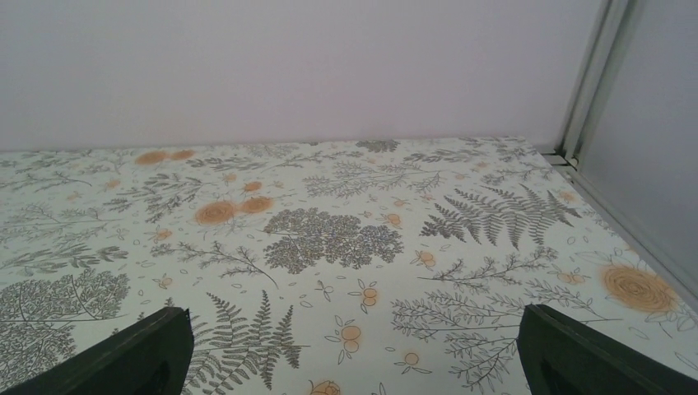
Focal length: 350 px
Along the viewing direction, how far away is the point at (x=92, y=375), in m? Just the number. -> 0.06
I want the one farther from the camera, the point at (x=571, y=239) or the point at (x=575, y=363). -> point at (x=571, y=239)
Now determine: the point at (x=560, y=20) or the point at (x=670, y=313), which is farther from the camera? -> point at (x=560, y=20)
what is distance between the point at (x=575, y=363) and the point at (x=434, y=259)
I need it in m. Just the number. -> 0.22
